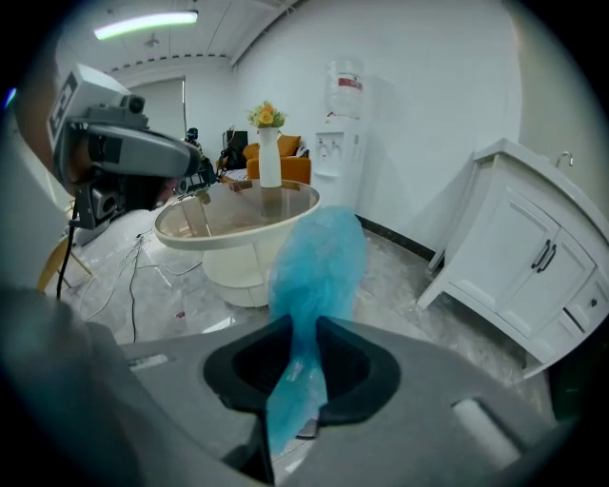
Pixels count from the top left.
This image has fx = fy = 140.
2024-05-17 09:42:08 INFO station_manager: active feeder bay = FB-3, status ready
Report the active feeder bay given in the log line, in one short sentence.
The active feeder bay is FB-3.
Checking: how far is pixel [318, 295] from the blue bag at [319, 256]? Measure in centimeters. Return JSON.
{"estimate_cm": 2.9}
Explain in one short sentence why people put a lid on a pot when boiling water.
A lid traps heat so the water boils faster.
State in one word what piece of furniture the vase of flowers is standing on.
Table
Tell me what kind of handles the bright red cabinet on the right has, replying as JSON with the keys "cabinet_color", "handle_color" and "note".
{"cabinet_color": "white", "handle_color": "black", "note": "The cabinet on the right is white, not bright red."}
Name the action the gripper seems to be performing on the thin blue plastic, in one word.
Grasping
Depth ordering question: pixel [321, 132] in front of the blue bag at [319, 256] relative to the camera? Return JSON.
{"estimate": false}
